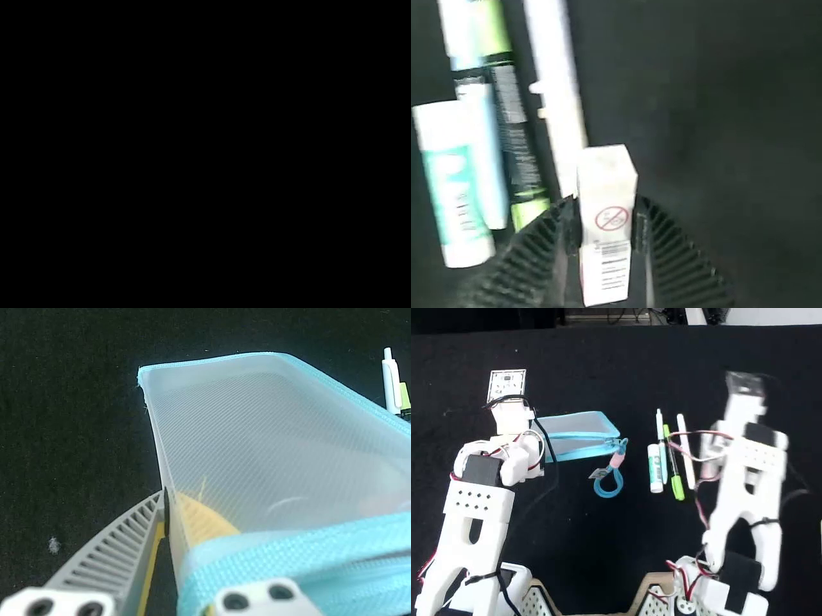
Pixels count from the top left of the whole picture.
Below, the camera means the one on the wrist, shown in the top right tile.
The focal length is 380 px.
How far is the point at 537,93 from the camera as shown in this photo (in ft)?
0.638

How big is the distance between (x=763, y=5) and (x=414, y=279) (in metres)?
0.235

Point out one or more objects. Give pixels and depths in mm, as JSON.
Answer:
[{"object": "small white box", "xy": [606, 230], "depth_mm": 130}, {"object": "glue stick", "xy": [454, 205], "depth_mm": 190}]

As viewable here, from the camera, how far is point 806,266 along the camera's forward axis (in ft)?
0.681

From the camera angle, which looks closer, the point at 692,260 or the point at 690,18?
the point at 692,260

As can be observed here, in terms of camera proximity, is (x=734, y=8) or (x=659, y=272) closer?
(x=659, y=272)

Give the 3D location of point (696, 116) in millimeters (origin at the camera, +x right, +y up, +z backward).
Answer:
(41, 19, -195)

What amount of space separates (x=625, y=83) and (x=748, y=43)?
6.4 centimetres

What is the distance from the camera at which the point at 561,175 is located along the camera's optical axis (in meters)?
0.194

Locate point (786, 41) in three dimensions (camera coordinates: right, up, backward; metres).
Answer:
(0.085, 0.056, -0.188)

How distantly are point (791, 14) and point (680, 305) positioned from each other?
6.31 inches

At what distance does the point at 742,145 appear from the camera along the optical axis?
0.197 m

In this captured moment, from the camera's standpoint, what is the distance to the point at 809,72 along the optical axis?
7.49 inches

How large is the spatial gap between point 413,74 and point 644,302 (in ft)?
0.565

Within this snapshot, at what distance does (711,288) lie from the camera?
3.59 inches

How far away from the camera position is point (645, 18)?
0.187m

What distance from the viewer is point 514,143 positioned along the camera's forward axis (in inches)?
7.71
